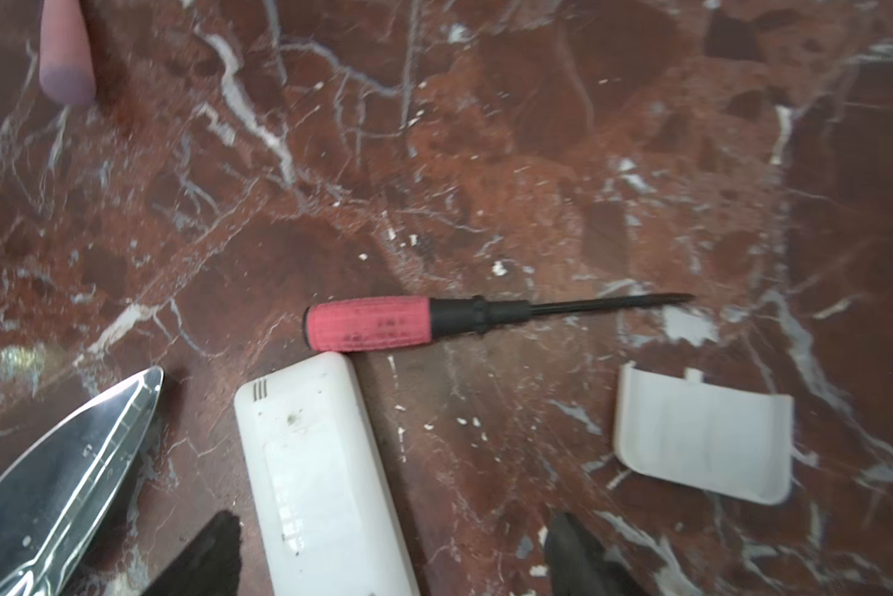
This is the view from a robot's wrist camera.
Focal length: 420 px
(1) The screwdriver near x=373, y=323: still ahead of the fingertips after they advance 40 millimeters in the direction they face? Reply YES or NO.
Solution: YES
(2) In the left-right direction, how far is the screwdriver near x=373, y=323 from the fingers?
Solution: left by 5 millimeters
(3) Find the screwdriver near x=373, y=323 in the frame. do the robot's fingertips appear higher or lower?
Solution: lower
